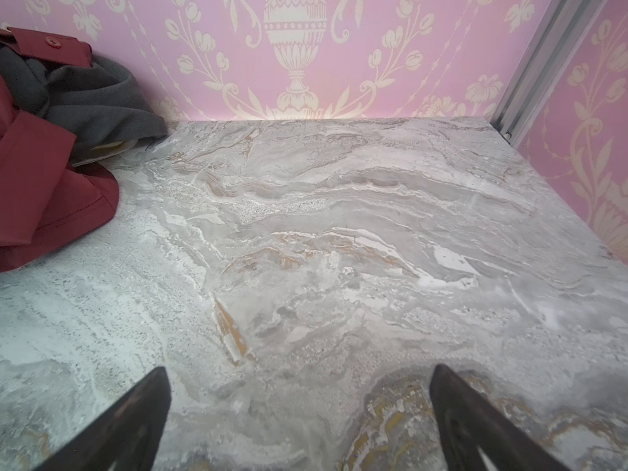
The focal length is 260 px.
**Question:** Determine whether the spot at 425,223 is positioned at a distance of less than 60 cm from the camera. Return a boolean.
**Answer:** True

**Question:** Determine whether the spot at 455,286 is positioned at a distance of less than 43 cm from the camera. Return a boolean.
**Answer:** True

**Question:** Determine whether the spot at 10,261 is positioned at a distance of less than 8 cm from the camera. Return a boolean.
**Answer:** False

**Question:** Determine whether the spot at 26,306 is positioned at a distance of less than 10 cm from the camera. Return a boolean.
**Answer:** False

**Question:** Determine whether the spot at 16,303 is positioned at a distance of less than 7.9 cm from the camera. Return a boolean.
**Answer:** False

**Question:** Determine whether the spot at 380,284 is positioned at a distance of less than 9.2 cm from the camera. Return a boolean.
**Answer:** False

